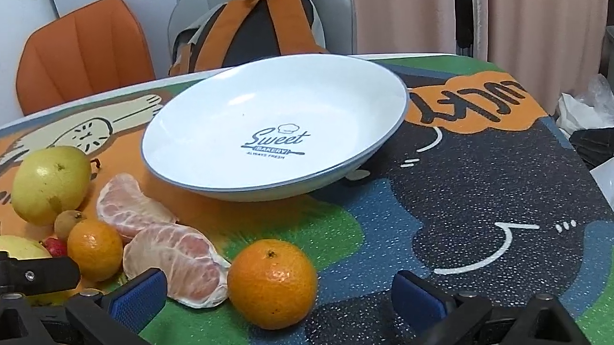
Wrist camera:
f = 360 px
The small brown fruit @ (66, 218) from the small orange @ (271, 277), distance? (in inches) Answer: My estimate is 6.9in.
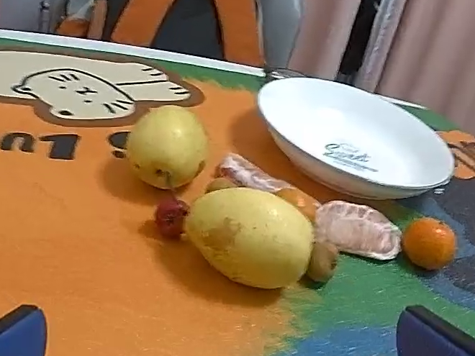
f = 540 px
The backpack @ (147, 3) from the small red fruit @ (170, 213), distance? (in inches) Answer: My estimate is 24.0in.
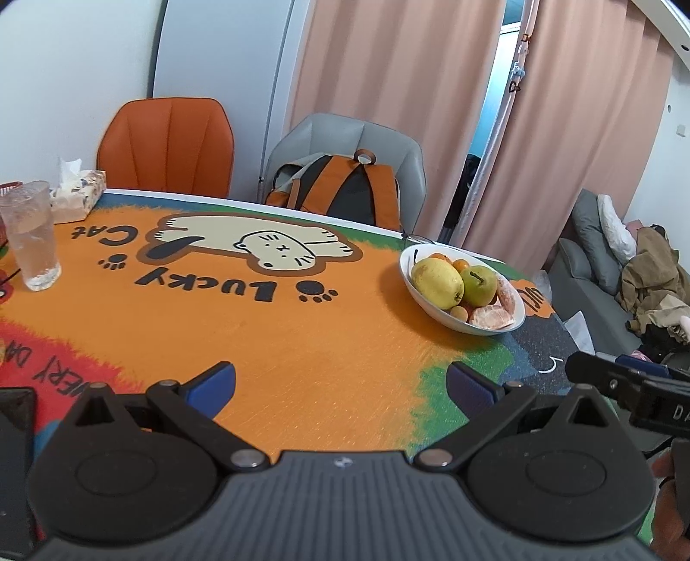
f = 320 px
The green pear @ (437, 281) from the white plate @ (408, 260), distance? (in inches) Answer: My estimate is 3.1in.
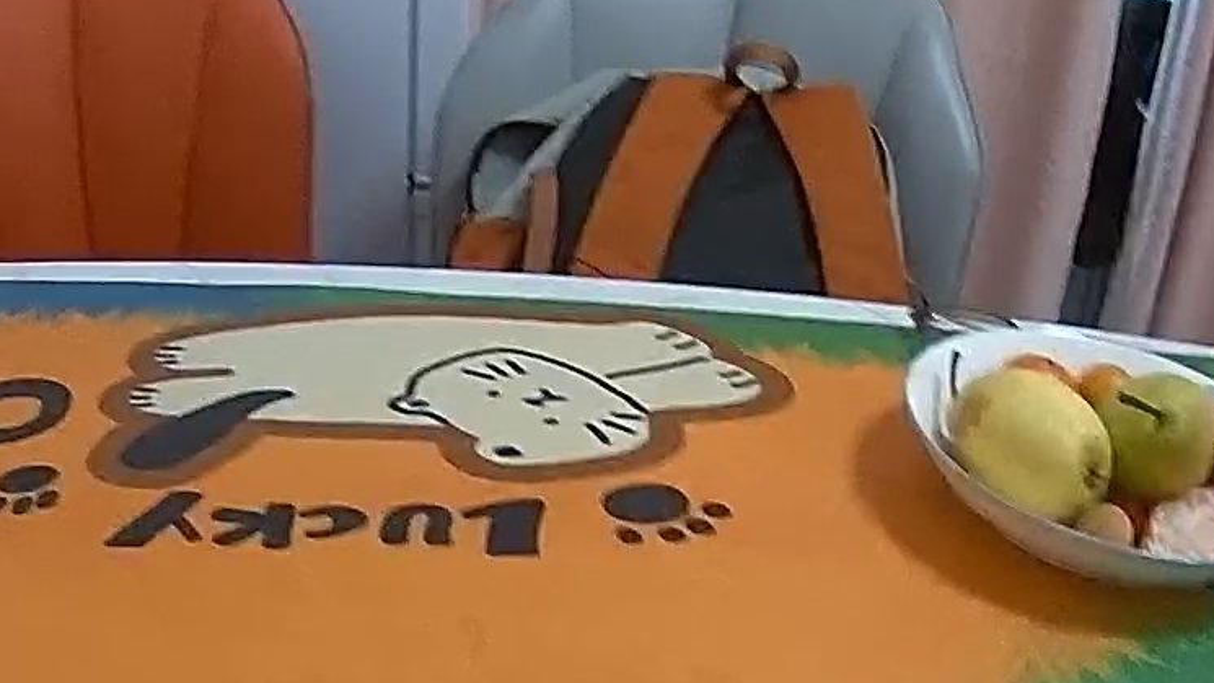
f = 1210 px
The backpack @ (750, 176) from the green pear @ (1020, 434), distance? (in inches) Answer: My estimate is 19.9in.
